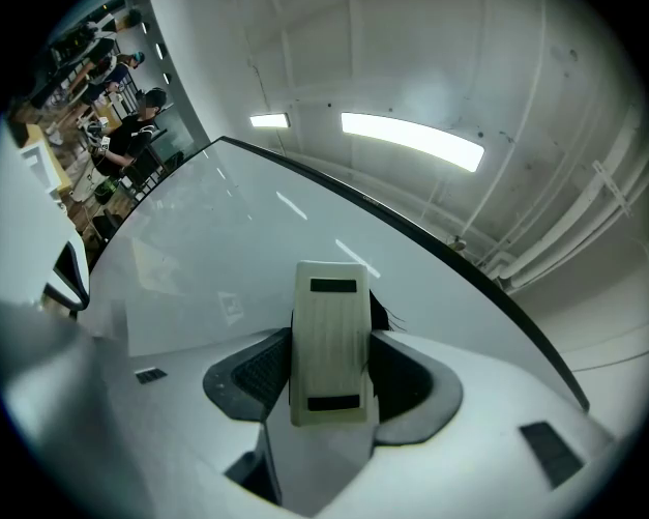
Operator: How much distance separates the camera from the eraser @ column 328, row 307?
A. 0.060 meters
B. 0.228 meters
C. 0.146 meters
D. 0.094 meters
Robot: D
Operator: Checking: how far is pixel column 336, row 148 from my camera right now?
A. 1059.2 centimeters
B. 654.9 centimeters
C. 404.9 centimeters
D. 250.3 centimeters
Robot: D
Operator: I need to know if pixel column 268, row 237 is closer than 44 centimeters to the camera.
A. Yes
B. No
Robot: A
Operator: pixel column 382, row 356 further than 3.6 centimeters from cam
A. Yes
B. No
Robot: A
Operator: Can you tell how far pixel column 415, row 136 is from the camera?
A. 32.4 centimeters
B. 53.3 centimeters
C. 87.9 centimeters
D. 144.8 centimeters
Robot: C
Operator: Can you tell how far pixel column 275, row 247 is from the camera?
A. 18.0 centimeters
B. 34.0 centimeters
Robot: A
